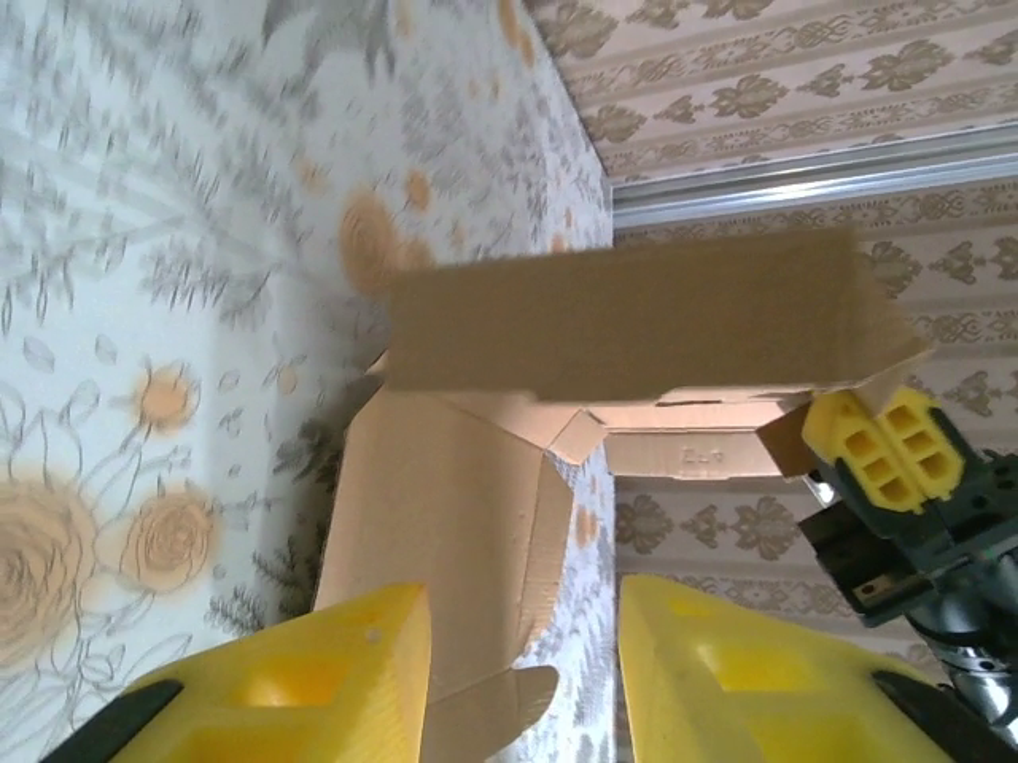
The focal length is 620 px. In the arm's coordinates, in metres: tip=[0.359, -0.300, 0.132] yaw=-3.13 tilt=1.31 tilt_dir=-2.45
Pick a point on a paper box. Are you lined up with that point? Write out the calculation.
Paper box: pixel (665, 350)
Spot straight below the gripper: (18, 585)
Error right in the image ≈ 0.072 m
Error up in the image ≈ 0.056 m
Image right, in the arm's axes = (cos(yaw), sin(yaw)) = (cos(-3.13), sin(-3.13)) = (-1.000, -0.012)
Image up, in the arm's axes = (-sin(yaw), cos(yaw)) = (0.012, -1.000)
Move = error right × image right + error up × image up = 0.072 × (-1.000, -0.012) + 0.056 × (0.012, -1.000) = (-0.071, -0.057) m
New position = tip + move = (0.359, -0.300) + (-0.071, -0.057) = (0.288, -0.357) m
Distance to move = √((-0.071)² + (-0.057)²) = 0.091 m
Lined up (within 0.02 m)? 0.091 ≥ 0.02, so no
